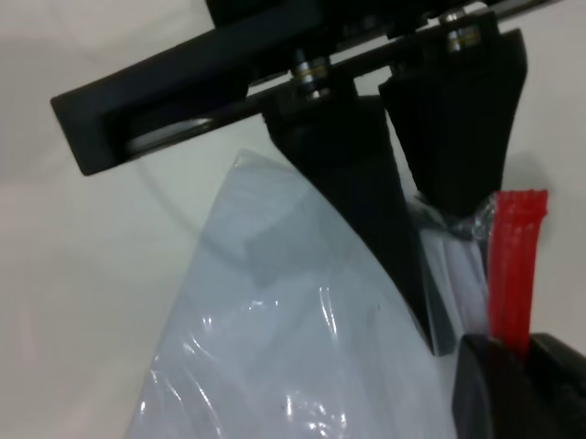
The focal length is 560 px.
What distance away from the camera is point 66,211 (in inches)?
12.98

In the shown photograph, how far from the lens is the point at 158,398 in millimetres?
282

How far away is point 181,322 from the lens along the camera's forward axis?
29.0 centimetres

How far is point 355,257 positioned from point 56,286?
169 mm

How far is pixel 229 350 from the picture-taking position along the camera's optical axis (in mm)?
281

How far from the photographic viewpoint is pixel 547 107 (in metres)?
0.287

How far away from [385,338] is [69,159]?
8.52 inches

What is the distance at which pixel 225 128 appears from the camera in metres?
0.323

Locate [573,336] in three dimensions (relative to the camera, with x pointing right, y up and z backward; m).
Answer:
(0.127, -0.050, -0.250)

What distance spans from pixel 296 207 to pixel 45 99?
7.34 inches

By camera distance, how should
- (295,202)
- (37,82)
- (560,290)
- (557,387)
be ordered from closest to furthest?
(557,387)
(560,290)
(295,202)
(37,82)

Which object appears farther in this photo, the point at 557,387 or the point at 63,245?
the point at 63,245

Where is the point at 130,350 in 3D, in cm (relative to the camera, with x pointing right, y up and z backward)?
(-8.2, -6.6, -29.3)

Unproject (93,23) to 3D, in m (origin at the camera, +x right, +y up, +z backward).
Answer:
(-0.128, 0.133, -0.371)

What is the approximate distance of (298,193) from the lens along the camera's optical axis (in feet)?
0.976

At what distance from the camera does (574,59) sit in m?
0.293

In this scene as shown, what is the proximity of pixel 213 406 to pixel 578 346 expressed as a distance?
170mm

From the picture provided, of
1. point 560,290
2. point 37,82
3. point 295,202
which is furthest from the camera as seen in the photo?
point 37,82

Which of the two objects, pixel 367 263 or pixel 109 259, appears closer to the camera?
pixel 367 263

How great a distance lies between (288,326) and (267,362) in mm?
21

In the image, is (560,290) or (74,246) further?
(74,246)

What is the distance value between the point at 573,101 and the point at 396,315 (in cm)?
14.2

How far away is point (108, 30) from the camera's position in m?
0.366
